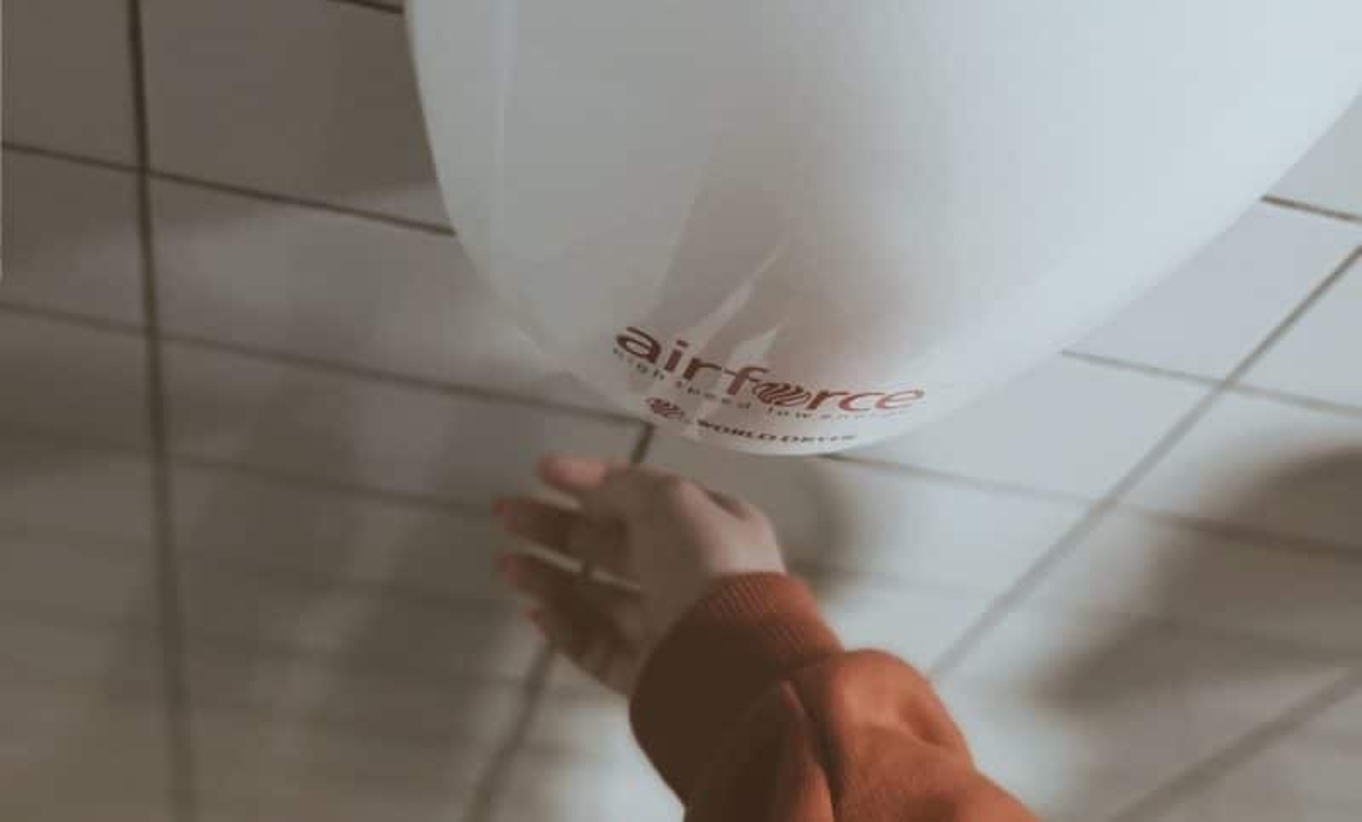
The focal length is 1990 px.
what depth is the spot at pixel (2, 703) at The spot at pixel (2, 703) sits 108.6 centimeters from the camera.
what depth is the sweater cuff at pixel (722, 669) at The sweater cuff at pixel (722, 669) sits 72.9 centimeters from the camera.
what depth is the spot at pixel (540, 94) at The spot at pixel (540, 94) sits 49.7 centimeters from the camera.
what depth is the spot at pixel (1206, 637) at The spot at pixel (1206, 637) sits 91.3 centimeters from the camera.
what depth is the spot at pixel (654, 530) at The spot at pixel (654, 530) sits 78.6 centimeters from the camera.
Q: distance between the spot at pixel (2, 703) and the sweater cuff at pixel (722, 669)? The vector from the spot at pixel (2, 703) to the sweater cuff at pixel (722, 669) has a length of 53.0 centimeters.
